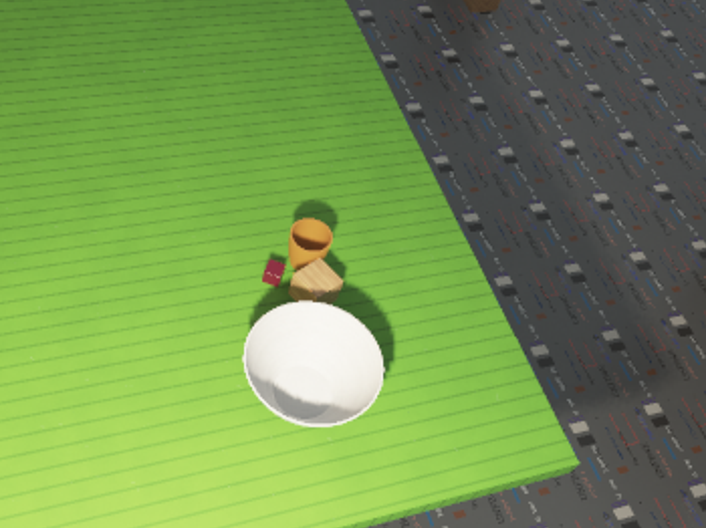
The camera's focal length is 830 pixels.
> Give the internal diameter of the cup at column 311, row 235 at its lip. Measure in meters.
0.043
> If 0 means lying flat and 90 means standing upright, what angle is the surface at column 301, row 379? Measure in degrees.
0
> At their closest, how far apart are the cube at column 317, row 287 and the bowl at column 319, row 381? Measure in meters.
0.036
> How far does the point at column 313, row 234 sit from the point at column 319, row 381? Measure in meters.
0.176
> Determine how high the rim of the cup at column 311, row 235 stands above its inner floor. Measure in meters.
0.040
